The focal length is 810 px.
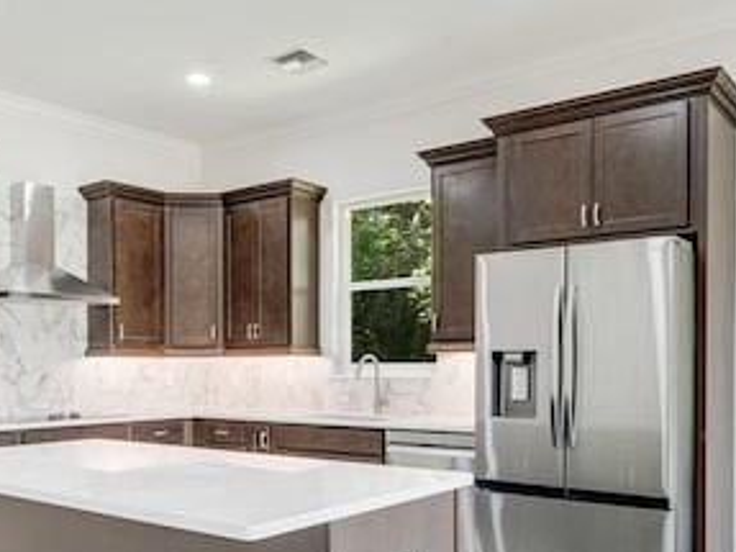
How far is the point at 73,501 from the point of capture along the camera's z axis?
204cm

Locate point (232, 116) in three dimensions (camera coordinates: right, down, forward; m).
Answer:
(-0.95, -1.08, 5.81)

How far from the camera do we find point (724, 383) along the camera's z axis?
12.5 feet

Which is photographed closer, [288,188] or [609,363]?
[609,363]

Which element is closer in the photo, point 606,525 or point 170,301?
point 606,525

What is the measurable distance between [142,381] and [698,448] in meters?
3.94

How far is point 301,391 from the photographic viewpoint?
5.79 metres

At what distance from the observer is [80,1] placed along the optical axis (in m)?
3.96

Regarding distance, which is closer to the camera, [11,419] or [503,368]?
[503,368]

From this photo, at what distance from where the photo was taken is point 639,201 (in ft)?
12.1

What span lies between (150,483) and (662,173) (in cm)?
256

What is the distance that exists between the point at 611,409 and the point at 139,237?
354cm

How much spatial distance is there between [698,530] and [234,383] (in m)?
3.67

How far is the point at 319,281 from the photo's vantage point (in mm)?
5717

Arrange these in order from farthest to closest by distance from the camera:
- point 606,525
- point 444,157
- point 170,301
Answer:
point 170,301
point 444,157
point 606,525

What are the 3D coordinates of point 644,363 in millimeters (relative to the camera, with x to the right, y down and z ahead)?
(1145, 370, 3382)

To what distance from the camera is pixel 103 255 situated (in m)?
5.55

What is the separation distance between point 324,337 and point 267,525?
13.2 feet

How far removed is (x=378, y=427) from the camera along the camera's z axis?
4.52 meters

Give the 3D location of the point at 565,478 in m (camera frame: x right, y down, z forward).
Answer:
(0.88, 0.91, 3.56)

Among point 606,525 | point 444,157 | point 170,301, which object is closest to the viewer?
point 606,525

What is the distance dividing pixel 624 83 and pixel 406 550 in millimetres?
3146

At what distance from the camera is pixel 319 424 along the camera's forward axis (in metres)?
4.76
